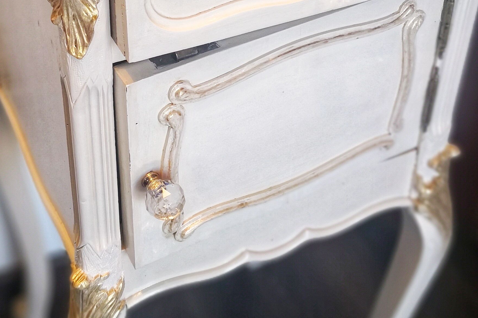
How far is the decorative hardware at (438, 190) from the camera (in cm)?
82.8
